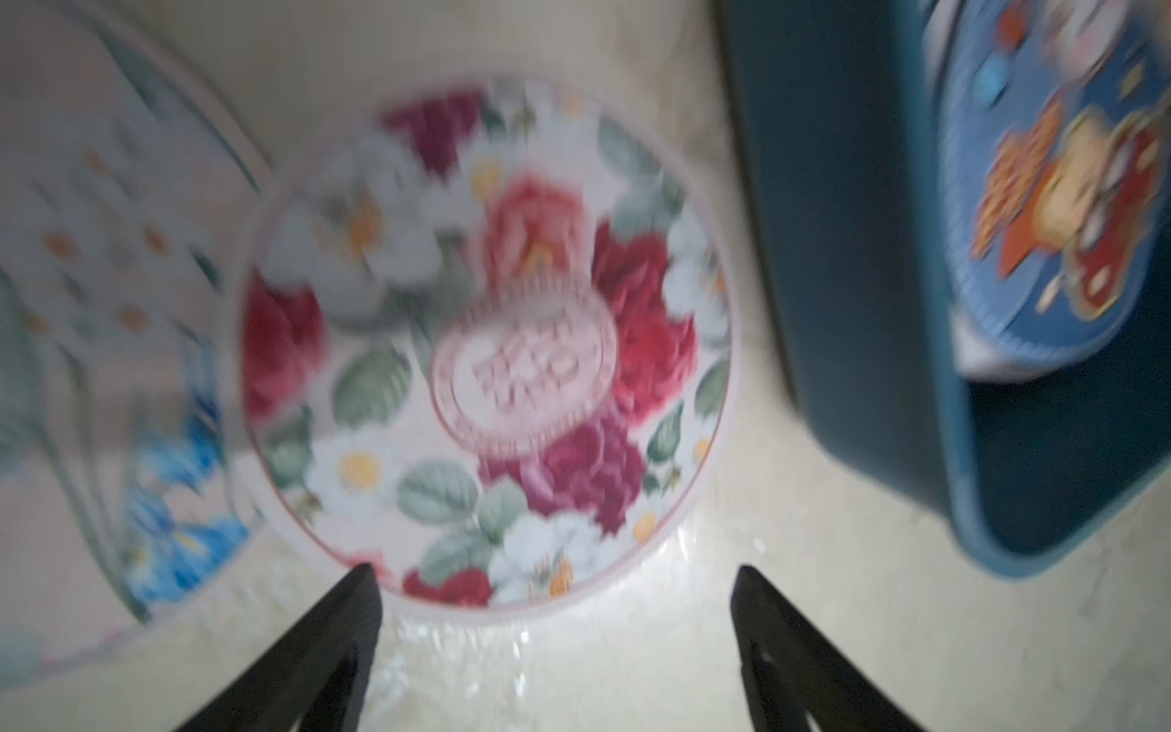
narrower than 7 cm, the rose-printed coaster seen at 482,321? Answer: no
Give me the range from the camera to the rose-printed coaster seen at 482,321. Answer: 13.0 cm
